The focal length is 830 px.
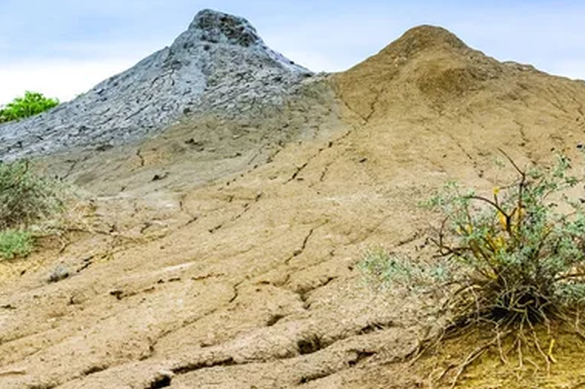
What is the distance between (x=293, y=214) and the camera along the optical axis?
7.03 meters

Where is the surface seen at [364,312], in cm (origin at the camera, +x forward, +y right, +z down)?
(450, 38, 63)

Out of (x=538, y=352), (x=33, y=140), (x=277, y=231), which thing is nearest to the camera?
(x=538, y=352)

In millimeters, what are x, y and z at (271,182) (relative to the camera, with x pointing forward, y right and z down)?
(8729, -220, -130)

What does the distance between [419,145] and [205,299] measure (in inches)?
207

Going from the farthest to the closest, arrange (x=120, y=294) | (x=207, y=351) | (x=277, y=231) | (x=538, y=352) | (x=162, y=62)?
(x=162, y=62) > (x=277, y=231) > (x=120, y=294) > (x=207, y=351) > (x=538, y=352)

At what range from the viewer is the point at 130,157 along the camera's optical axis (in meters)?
10.6

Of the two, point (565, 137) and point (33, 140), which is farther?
point (33, 140)

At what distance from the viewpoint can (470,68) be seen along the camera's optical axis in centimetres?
1223

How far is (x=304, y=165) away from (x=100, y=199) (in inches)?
90.3

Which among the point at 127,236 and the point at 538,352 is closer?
the point at 538,352

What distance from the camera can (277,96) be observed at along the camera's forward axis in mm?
12520

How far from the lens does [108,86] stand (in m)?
14.8

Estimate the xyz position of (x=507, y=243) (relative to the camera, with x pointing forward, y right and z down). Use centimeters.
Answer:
(363, 91, 21)

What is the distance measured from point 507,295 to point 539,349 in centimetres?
27

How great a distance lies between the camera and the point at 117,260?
20.8 ft

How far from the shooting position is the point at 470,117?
35.7ft

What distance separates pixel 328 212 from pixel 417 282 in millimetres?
2910

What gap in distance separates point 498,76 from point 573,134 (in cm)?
222

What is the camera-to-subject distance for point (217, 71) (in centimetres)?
1394

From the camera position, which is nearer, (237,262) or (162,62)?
(237,262)

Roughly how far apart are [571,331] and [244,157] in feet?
22.5

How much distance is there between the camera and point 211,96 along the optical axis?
12758 millimetres
